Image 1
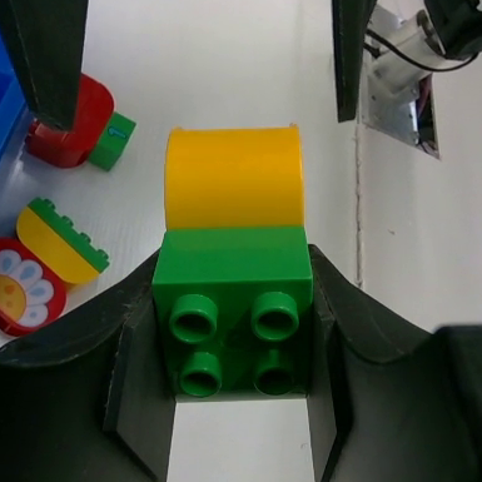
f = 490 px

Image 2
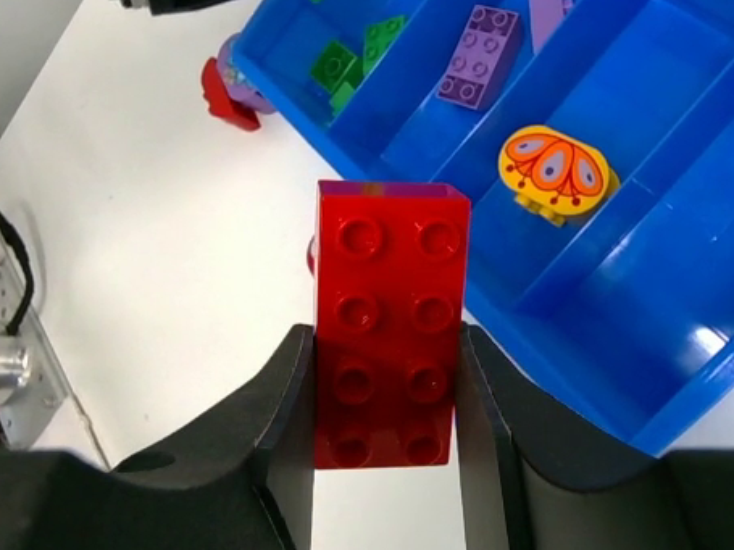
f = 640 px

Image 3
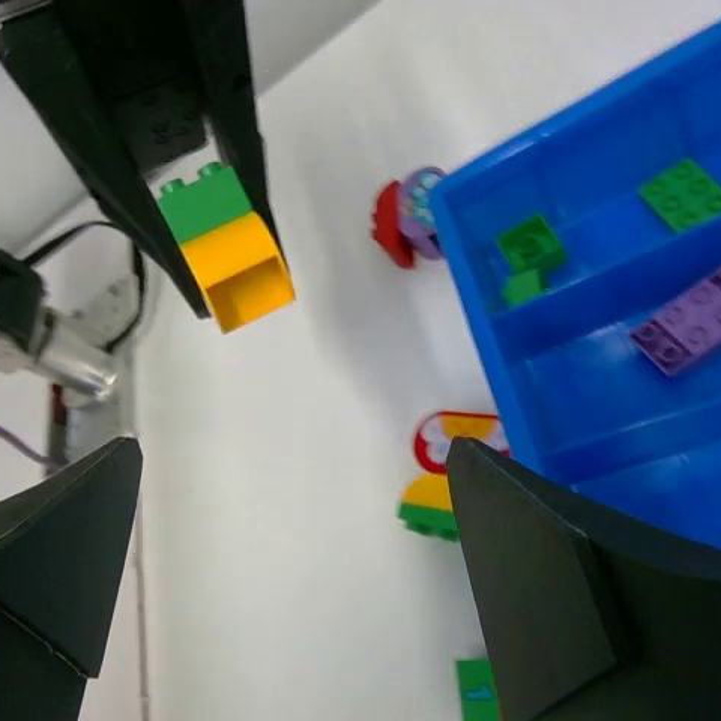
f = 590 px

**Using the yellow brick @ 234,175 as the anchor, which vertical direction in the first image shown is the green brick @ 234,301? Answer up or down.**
down

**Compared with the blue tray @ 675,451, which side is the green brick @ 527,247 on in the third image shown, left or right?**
left

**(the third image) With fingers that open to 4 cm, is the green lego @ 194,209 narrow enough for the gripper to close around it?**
Yes.

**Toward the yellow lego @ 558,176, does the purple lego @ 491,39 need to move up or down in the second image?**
down

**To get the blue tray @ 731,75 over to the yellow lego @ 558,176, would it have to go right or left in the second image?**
left

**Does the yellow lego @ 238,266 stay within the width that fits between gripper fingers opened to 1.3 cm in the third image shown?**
No.

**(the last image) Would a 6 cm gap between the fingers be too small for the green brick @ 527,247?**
No.

